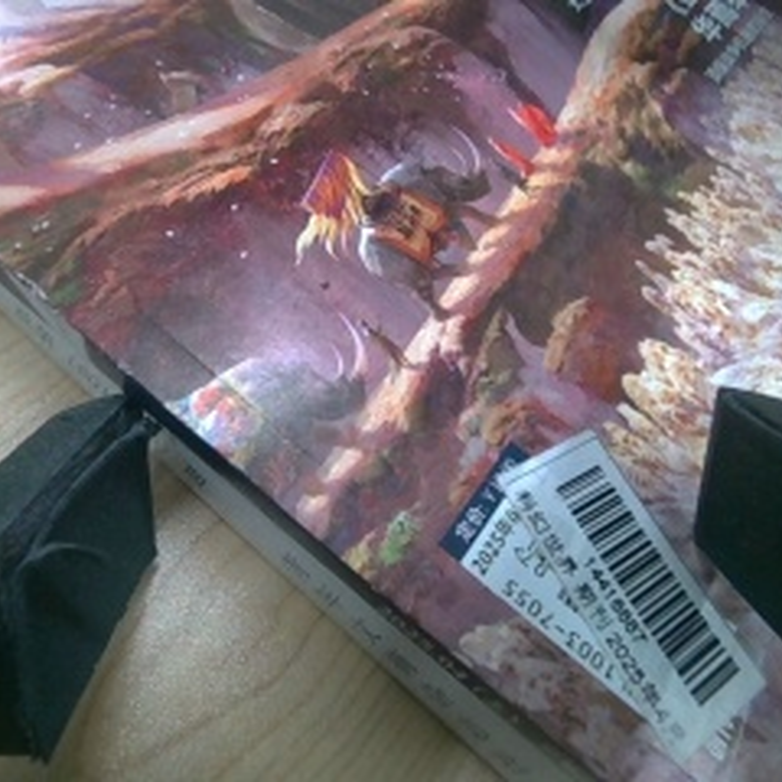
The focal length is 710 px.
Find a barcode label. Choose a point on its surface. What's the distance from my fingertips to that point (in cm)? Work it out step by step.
Where the fingertips would meet: pixel (410, 437), depth: about 11.4 cm
Barcode label: pixel (617, 588), depth: about 8.7 cm
Ahead = object depth - fingertip depth = 8.7 - 11.4 = -2.7 cm
Right of the fingertips: about 2.3 cm
Down from the fingertips: about 1.7 cm
Total distance = sqrt(ahead^2 + right^2 + down^2) = sqrt((-2.7)^2 + 2.3^2 + 1.7^2) = 3.9 cm
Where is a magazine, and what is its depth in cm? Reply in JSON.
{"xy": [392, 246], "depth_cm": 10.1}
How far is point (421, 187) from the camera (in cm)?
10.8
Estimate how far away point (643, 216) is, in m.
0.125
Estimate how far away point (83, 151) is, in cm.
9.4
